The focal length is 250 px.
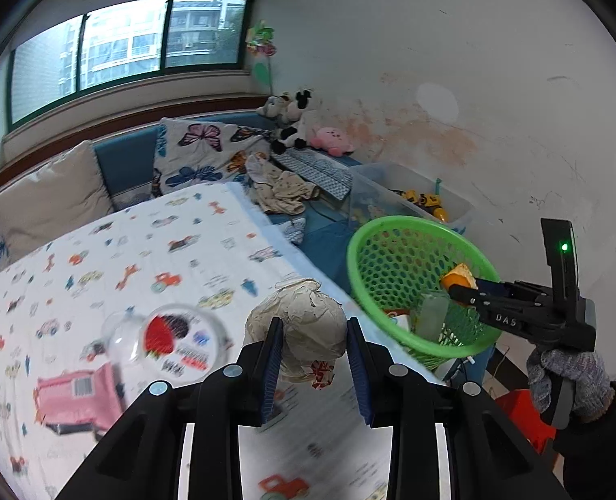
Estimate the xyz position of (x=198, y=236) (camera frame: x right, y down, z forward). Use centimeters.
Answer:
(-18.3, -2.4, 38.8)

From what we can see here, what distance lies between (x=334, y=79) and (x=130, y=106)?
135.4 cm

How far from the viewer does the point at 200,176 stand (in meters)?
1.019

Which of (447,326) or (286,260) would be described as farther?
(447,326)

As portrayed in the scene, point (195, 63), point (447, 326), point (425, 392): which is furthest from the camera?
point (195, 63)

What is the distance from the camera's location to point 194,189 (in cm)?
51.6

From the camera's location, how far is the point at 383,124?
1002mm

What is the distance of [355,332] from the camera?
0.343ft

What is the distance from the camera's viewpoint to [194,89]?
4.666 ft

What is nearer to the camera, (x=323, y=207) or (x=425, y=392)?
(x=425, y=392)

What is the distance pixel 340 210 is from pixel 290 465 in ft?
3.293

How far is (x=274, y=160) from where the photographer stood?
129.2 cm

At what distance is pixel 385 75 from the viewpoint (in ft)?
2.888

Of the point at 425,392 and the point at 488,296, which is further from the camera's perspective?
the point at 488,296

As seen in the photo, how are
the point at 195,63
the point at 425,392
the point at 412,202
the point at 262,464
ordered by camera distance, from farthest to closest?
the point at 195,63, the point at 412,202, the point at 262,464, the point at 425,392

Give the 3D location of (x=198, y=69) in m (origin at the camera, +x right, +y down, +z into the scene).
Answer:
(-0.845, -1.411, 1.423)

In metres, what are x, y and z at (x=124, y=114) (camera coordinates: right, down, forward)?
(-1.088, -0.824, 1.015)

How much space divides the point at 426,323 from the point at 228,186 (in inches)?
19.90

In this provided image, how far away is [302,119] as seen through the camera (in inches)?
46.02

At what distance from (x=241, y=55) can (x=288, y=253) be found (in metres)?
2.089

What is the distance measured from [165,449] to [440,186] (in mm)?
1067

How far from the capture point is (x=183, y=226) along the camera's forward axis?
40.5cm

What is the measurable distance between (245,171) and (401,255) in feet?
2.826
